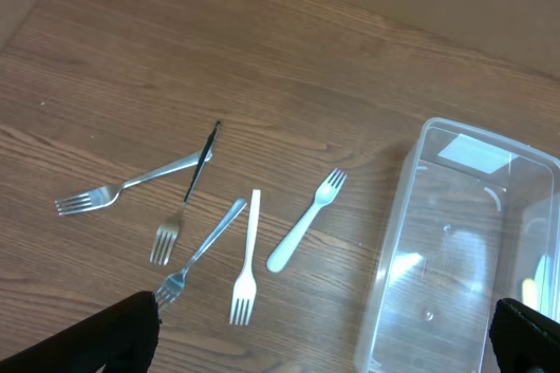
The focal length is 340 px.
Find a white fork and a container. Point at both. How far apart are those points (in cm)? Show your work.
White fork: pixel (244, 286), depth ≈ 42.2 cm
Container: pixel (471, 238), depth ≈ 47.7 cm
Gap in the image plane ≈ 30.7 cm
Depth gap = 47.7 - 42.2 = 5.5 cm
Total distance = √(gap in the image plane² + depth gap²) = √(30.7² + 5.5²) = 31.2 cm
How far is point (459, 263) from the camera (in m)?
0.465
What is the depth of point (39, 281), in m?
0.398
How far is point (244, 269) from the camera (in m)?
0.428
